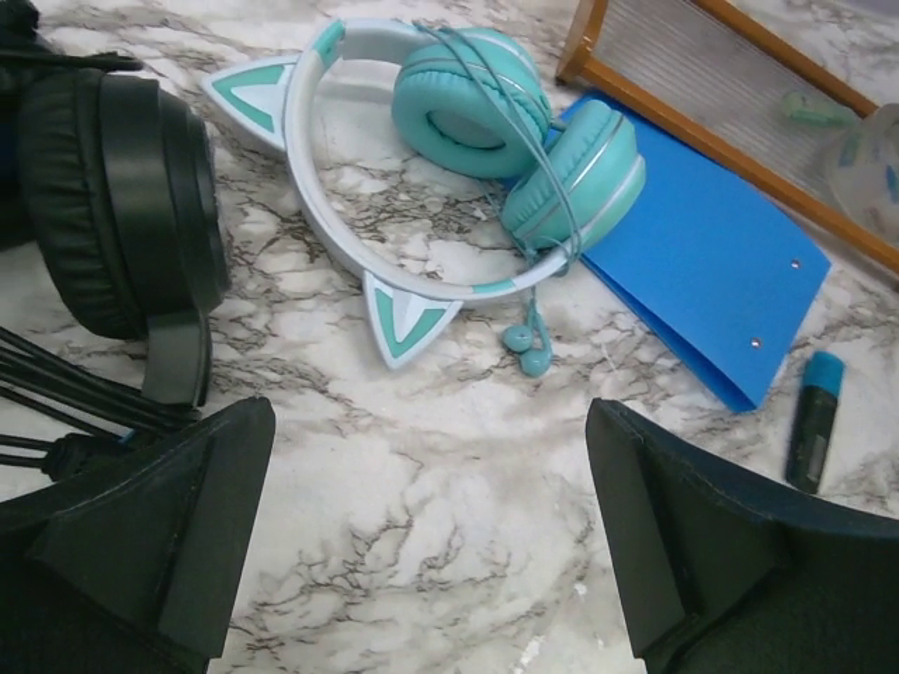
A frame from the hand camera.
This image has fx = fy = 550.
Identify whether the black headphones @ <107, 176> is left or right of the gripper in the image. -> Left
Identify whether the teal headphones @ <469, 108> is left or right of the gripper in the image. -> Right
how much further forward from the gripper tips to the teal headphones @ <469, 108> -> 0.191 metres
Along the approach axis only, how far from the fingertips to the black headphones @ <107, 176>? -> 0.072 metres
